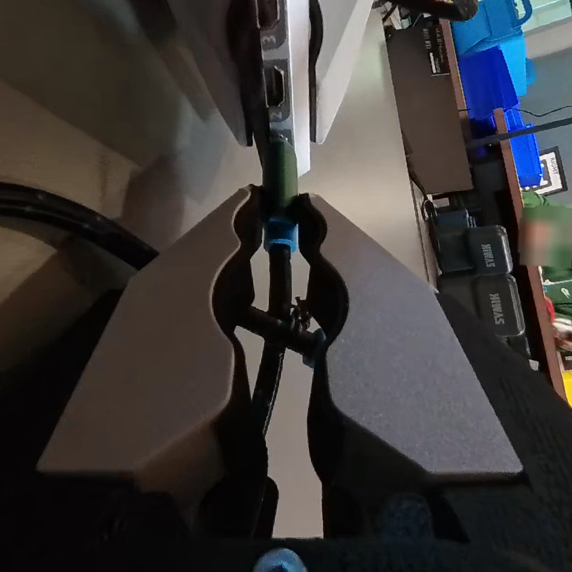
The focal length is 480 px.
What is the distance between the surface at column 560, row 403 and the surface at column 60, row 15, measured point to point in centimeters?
I'd say 14 centimeters.

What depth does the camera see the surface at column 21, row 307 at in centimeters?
Somewhere near 10 centimeters.

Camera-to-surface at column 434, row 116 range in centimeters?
Around 66 centimeters.

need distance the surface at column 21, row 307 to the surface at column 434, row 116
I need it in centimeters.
Estimated: 67 centimeters.

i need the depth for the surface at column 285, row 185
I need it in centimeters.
About 14 centimeters from the camera.

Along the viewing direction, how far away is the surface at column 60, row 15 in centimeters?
That's 12 centimeters.

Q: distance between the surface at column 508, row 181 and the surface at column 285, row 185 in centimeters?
That's roughly 178 centimeters.

